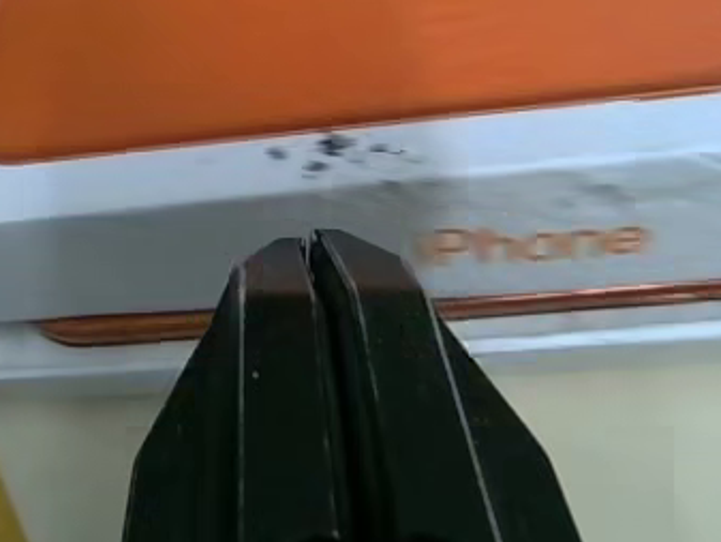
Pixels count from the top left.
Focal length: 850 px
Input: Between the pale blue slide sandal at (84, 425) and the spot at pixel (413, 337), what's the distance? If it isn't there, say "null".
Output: null
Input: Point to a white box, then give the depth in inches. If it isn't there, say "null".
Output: (178, 256), 4.2 inches
